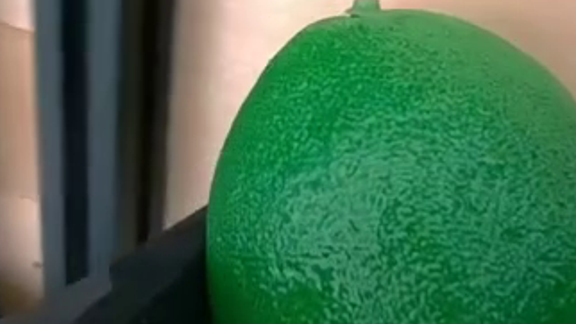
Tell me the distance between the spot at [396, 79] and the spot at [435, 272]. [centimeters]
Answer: 2.4 centimeters
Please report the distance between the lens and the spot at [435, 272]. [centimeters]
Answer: 6.5 centimeters
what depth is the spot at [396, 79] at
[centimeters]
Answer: 7.0 centimeters
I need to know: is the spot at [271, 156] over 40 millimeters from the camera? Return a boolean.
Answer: true
